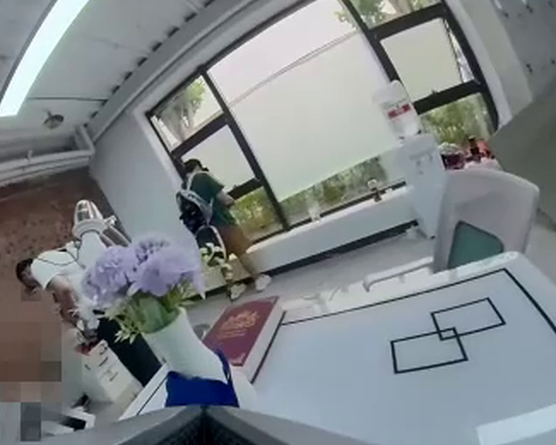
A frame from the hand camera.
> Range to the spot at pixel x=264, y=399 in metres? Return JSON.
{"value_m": 0.35}
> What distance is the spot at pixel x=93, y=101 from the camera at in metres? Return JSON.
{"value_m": 2.68}
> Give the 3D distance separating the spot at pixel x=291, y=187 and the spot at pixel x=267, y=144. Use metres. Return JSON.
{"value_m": 0.56}
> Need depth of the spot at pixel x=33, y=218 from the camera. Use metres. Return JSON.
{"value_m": 2.25}
